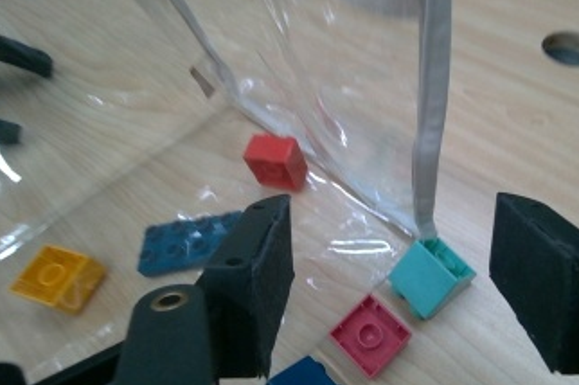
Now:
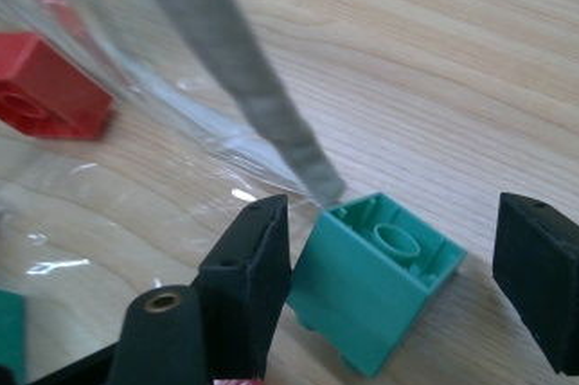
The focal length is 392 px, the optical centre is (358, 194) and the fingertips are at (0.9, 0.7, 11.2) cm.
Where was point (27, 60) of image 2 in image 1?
[290, 151]
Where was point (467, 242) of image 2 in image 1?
[480, 271]
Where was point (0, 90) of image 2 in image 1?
[266, 164]
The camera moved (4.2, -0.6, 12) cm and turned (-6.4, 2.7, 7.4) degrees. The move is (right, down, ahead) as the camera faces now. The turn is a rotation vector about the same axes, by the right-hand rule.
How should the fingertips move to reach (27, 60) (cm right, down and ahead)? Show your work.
Same point in image 1: (290, 151)
Lens distortion: small
With the camera's turn undone = (290, 151) rotated by (6.4, -2.7, -7.4) degrees = (261, 116)
Disparity in x = 261 - 27 = 234 px
Pixels from centre = 261 - 358 = -97 px
Depth = (focal length × move right - pixels from centre × move ahead) / disparity = (392 × 4.2 - (-97) × 12) / 234 = (1646.4 - (-1164)) / 234 = 2810.4 / 234 = 12.0 cm
Right of the camera = (x - centre x) × depth / focal length = (27 - 358) × 12.0 / 392 = -10.1 cm
Down from the camera = (y - centre y) × depth / focal length = (60 - 194) × 12.0 / 392 = -4.1 cm
From the fingertips = (right, down, depth) - fingertips = (-10.1, -4.1, 12.0) - (0.9, 0.7, 11.2) = (-11.0, -4.8, 0.8) cm
Between the fingers? no
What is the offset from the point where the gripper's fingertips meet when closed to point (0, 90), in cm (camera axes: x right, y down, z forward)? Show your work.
Same point in image 1: (266, 164)
Lens distortion: small
With the camera's turn undone = (266, 164) rotated by (6.4, -2.7, -7.4) degrees = (239, 133)
Disparity in x = 239 - 0 = 239 px
Pixels from centre = 239 - 358 = -119 px
Depth = (focal length × move right - pixels from centre × move ahead) / disparity = (392 × 4.2 - (-119) × 12) / 239 = (1646.4 - (-1428)) / 239 = 3074.4 / 239 = 12.9 cm
Right of the camera = (x - centre x) × depth / focal length = (0 - 358) × 12.9 / 392 = -11.8 cm
Down from the camera = (y - centre y) × depth / focal length = (90 - 194) × 12.9 / 392 = -3.4 cm
From the fingertips = (right, down, depth) - fingertips = (-11.8, -3.4, 12.9) - (0.9, 0.7, 11.2) = (-12.7, -4.1, 1.7) cm
Between the fingers? no
